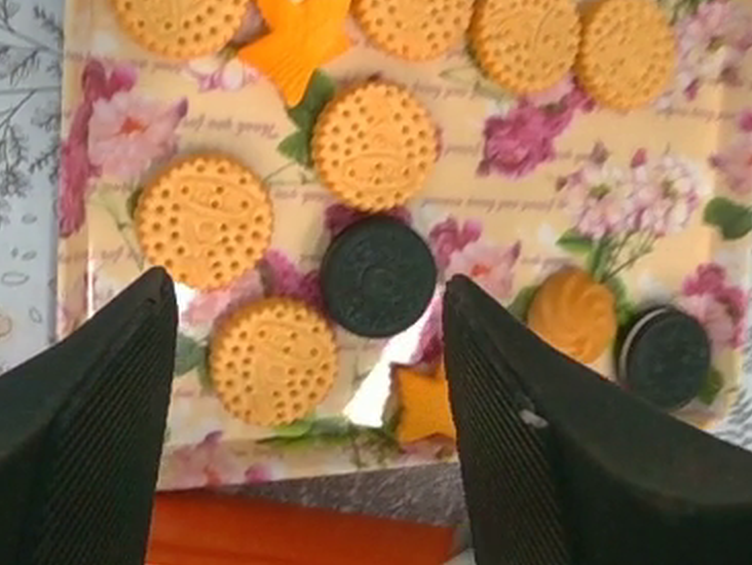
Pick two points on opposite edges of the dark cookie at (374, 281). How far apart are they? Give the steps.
Real size ≈ 4.4 cm
Opposite edges: (350, 331), (403, 225)
Size in pixels = √((403 − 350)² + (331 − 225)²) = 119 px
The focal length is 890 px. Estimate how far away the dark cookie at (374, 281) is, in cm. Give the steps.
Distance from the camera = focal length × real size / size in pixels = 890 × 4.4 / 119 = 32.9 cm
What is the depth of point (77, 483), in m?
0.09
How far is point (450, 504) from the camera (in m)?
0.37
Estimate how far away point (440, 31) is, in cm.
33.4
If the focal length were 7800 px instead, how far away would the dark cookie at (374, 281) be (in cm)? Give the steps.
Distance from the camera = focal length × real size / size in pixels = 7800 × 4.4 / 119 = 288.4 cm
